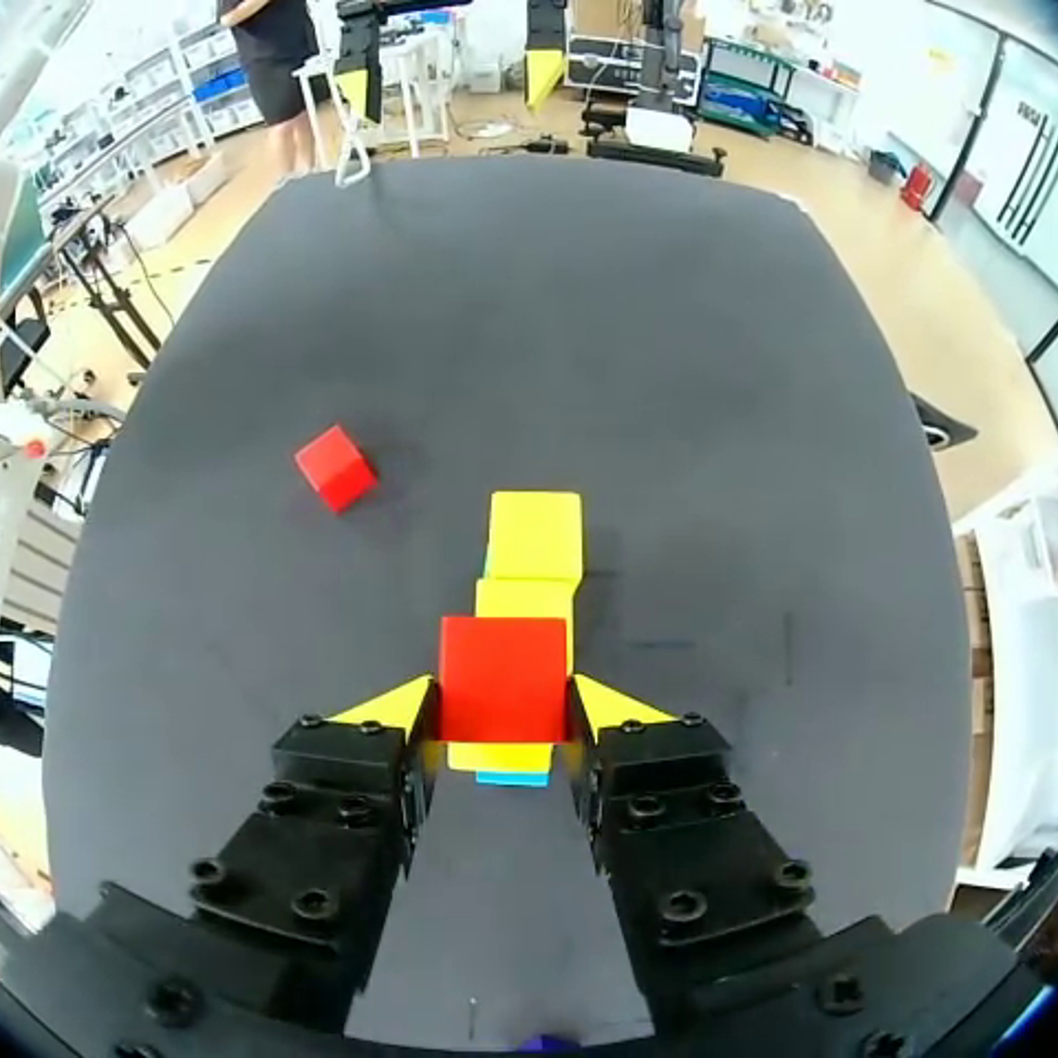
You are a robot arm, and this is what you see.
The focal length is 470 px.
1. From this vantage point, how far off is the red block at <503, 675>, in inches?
It's roughly 4.3 inches from the lens.
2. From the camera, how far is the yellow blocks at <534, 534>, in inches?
Approximately 6.6 inches.
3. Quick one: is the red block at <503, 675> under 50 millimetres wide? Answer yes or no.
Yes
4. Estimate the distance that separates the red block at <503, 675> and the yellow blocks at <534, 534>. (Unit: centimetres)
Around 6.8 centimetres, point to point.
